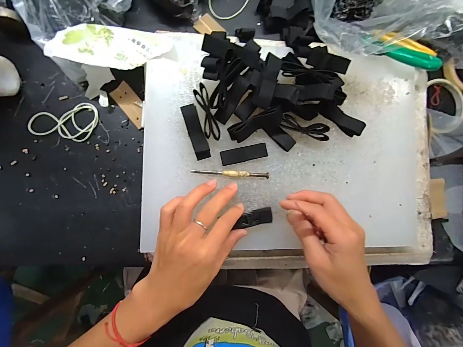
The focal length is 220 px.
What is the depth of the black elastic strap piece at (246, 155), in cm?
27.0
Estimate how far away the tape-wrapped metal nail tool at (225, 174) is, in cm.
27.0
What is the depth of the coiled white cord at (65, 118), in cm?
29.1
